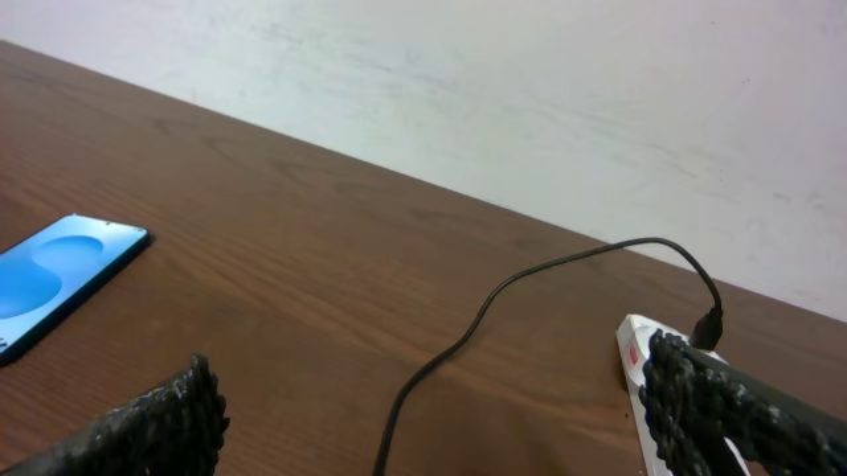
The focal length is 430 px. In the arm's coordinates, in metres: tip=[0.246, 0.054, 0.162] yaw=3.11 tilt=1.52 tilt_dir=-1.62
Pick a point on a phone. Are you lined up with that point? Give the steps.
Phone: at (57, 266)
Going straight down, the gripper lands: below the image
Gap right in the image: about -0.240 m
Gap up in the image: about 0.201 m
Image right, in the arm's axes = (cos(yaw), sin(yaw)) = (cos(3.11), sin(3.11)) = (-1.000, 0.032)
Image up, in the arm's axes = (-sin(yaw), cos(yaw)) = (-0.032, -1.000)
Move = gap right * image right + gap up * image up = -0.240 * (-1.000, 0.032) + 0.201 * (-0.032, -1.000) = (0.234, -0.209) m
Target = tip + move = (0.246, 0.054) + (0.234, -0.209) = (0.480, -0.155) m
Length of the move = sqrt(0.234^2 + (-0.209)^2) = 0.314 m
Lined up (within 0.02 m)? 0.314 >= 0.02, so no
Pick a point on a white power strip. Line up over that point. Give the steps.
White power strip: at (639, 325)
Going straight down, the gripper lands: below the image
Gap right in the image: about 0.229 m
Gap up in the image: about 0.231 m
Image right, in the arm's axes = (cos(yaw), sin(yaw)) = (cos(3.11), sin(3.11)) = (-1.000, 0.032)
Image up, in the arm's axes = (-sin(yaw), cos(yaw)) = (-0.032, -1.000)
Move = gap right * image right + gap up * image up = 0.229 * (-1.000, 0.032) + 0.231 * (-0.032, -1.000) = (-0.236, -0.224) m
Target = tip + move = (0.246, 0.054) + (-0.236, -0.224) = (0.010, -0.170) m
Length of the move = sqrt((-0.236)^2 + (-0.224)^2) = 0.325 m
Lined up to begin with (within 0.02 m)? 0.325 >= 0.02, so no
